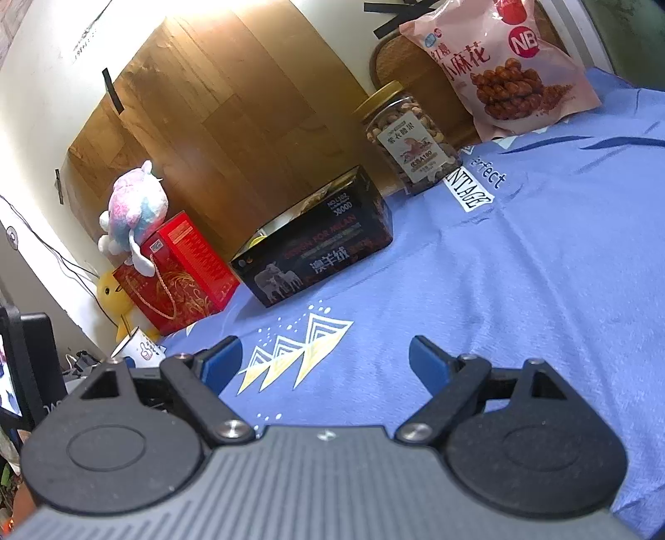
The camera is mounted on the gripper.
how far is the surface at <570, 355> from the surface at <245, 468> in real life Approximately 160 mm
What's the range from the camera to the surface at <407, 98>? Approximately 376 mm
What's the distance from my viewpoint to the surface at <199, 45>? Approximately 418 mm
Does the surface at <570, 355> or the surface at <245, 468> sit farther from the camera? The surface at <570, 355>
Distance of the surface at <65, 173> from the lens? Approximately 581 mm
